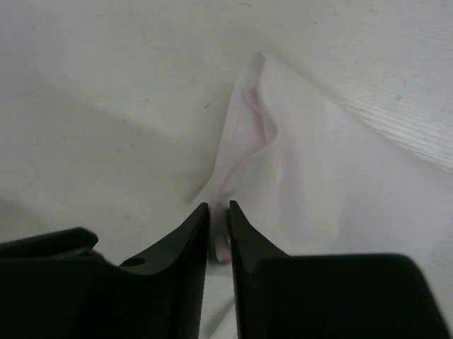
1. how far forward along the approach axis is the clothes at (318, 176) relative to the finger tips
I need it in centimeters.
Along where the gripper points, the separation between its tips and the clothes at (318, 176) is 5cm.
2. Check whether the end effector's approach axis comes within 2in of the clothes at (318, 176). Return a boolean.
False
